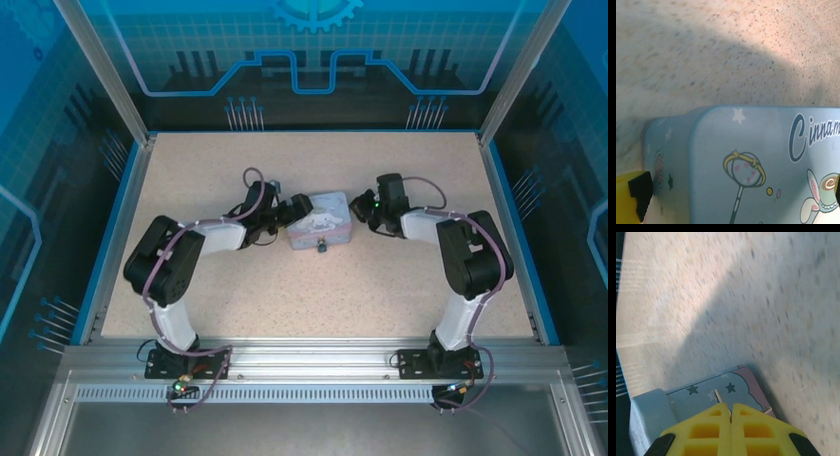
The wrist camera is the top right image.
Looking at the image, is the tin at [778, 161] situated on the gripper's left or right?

right

